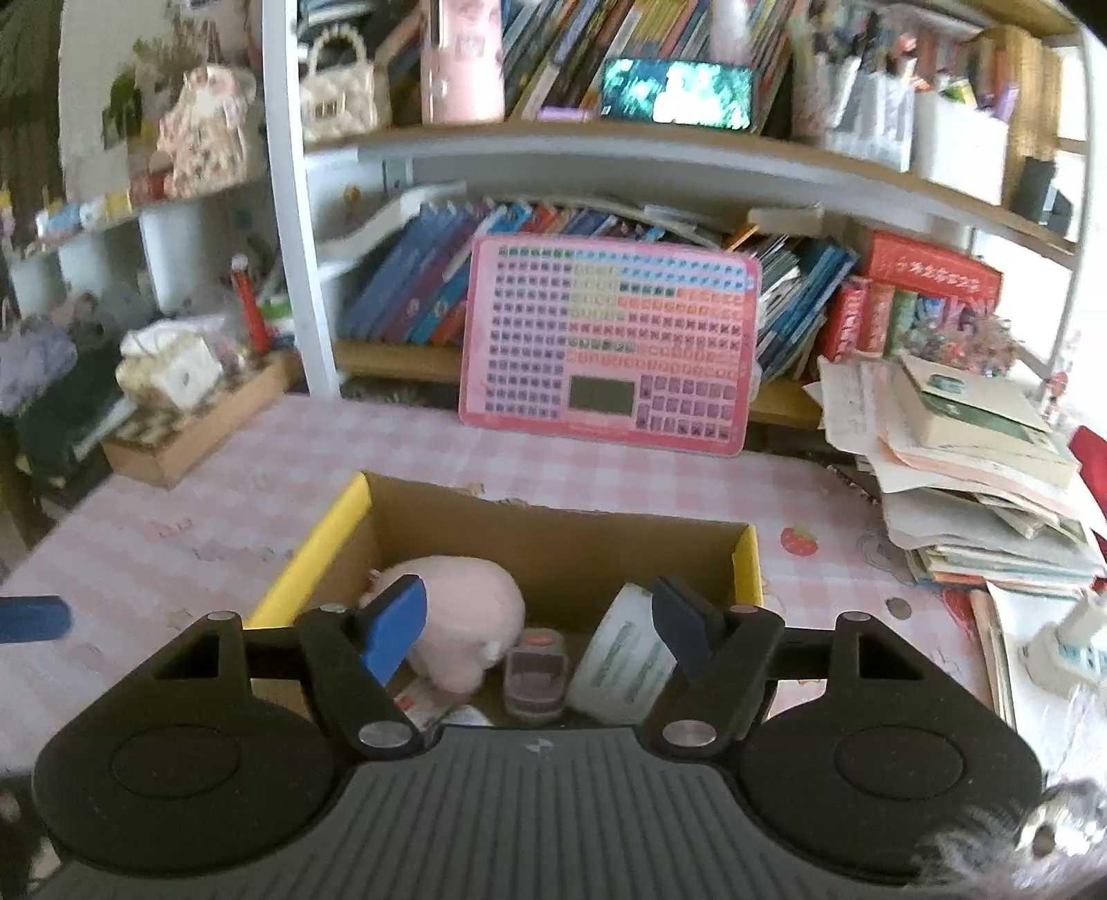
Suppose a cable pulls the pink plush pig and the pink keyboard toy toward the lens at the same speed. Does the pink keyboard toy arrive first?

no

If you swept your eyes down from the top edge of the picture, which of the pink keyboard toy or the white tape roll would you come to first?

the pink keyboard toy

Suppose a lens blur is added that grows stronger with distance from the camera. Which of the white tape roll or the pink keyboard toy would be more blurred?

the pink keyboard toy

